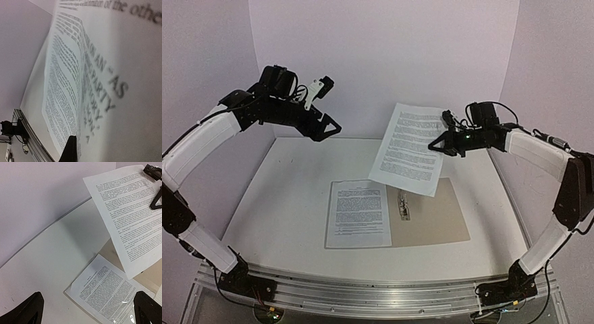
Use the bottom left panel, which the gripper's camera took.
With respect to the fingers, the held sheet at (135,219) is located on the right.
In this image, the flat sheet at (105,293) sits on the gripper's right.
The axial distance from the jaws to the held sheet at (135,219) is 221 mm.
